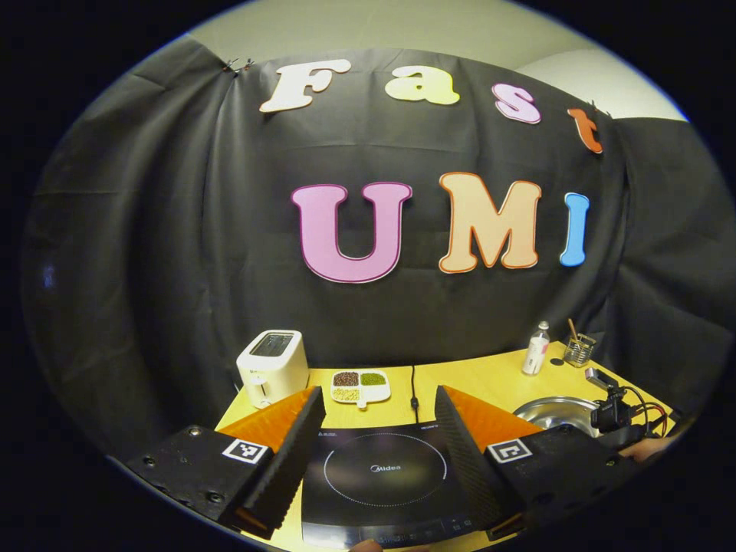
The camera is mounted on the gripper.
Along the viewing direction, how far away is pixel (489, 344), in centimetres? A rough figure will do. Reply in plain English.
The depth of pixel (489, 344) is 70cm.
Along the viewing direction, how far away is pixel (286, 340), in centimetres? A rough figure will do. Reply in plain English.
The depth of pixel (286, 340) is 58cm.
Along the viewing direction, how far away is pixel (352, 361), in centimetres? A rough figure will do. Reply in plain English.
The depth of pixel (352, 361) is 69cm.
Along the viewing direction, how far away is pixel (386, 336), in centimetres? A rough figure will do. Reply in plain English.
The depth of pixel (386, 336) is 67cm.
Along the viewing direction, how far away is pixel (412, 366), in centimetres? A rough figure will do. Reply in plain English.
The depth of pixel (412, 366) is 68cm.
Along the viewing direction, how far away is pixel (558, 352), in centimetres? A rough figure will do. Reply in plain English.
The depth of pixel (558, 352) is 64cm.
